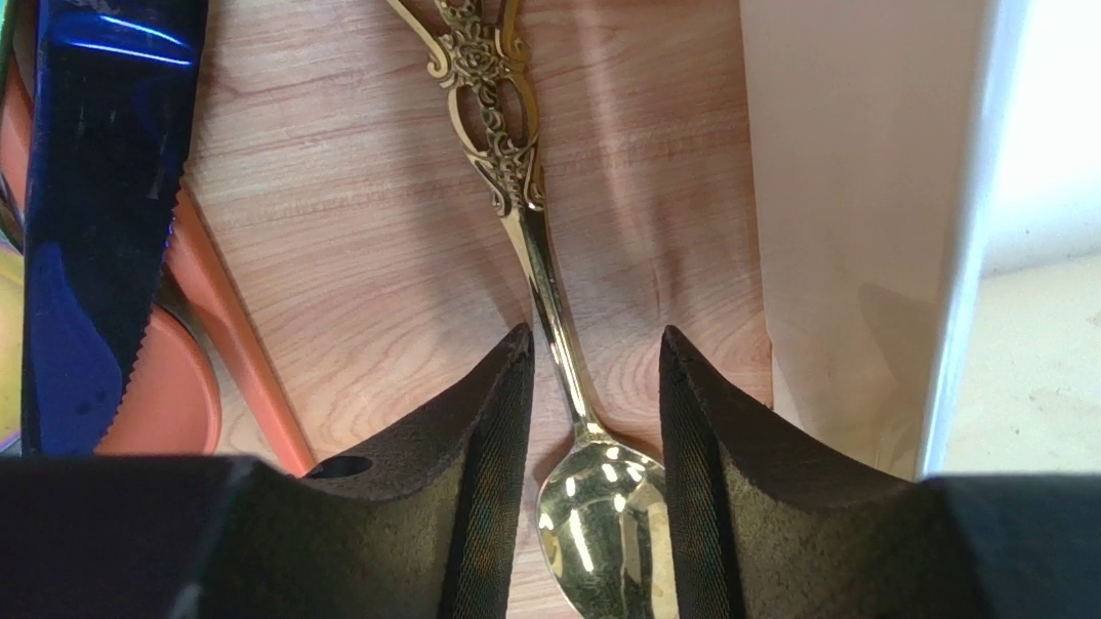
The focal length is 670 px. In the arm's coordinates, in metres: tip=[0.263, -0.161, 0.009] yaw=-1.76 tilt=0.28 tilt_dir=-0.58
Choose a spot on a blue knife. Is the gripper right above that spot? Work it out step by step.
Blue knife: pixel (88, 189)
Where the gripper would land: (593, 328)
Error right in the image ≈ -0.080 m
Error up in the image ≈ 0.051 m
Image right, in the arm's axes = (cos(yaw), sin(yaw)) = (cos(-1.76), sin(-1.76)) = (-0.188, -0.982)
Image up, in the arm's axes = (-sin(yaw), cos(yaw)) = (0.982, -0.188)
Move = error right × image right + error up × image up = -0.080 × (-0.188, -0.982) + 0.051 × (0.982, -0.188) = (0.065, 0.069) m
Goal = tip + move = (0.263, -0.161) + (0.065, 0.069) = (0.328, -0.092) m
Length of the move = √(0.065² + 0.069²) = 0.095 m
Lined up (within 0.02 m)? 0.095 ≥ 0.02, so no
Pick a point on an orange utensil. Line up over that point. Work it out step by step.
Orange utensil: pixel (227, 327)
Where the gripper would land: (593, 328)
Error right in the image ≈ -0.076 m
Error up in the image ≈ 0.011 m
Image right, in the arm's axes = (cos(yaw), sin(yaw)) = (cos(-1.76), sin(-1.76)) = (-0.188, -0.982)
Image up, in the arm's axes = (-sin(yaw), cos(yaw)) = (0.982, -0.188)
Move = error right × image right + error up × image up = -0.076 × (-0.188, -0.982) + 0.011 × (0.982, -0.188) = (0.025, 0.073) m
Goal = tip + move = (0.263, -0.161) + (0.025, 0.073) = (0.288, -0.088) m
Length of the move = √(0.025² + 0.073²) = 0.077 m
Lined up to begin with (within 0.02 m)? 0.077 ≥ 0.02, so no
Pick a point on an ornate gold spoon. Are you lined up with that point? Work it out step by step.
Ornate gold spoon: pixel (488, 96)
Where the gripper would land: (593, 328)
Error right in the image ≈ -0.018 m
Error up in the image ≈ 0.058 m
Image right, in the arm's axes = (cos(yaw), sin(yaw)) = (cos(-1.76), sin(-1.76)) = (-0.188, -0.982)
Image up, in the arm's axes = (-sin(yaw), cos(yaw)) = (0.982, -0.188)
Move = error right × image right + error up × image up = -0.018 × (-0.188, -0.982) + 0.058 × (0.982, -0.188) = (0.060, 0.007) m
Goal = tip + move = (0.263, -0.161) + (0.060, 0.007) = (0.323, -0.154) m
Length of the move = √(0.060² + 0.007²) = 0.060 m
Lined up (within 0.02 m)? 0.060 ≥ 0.02, so no
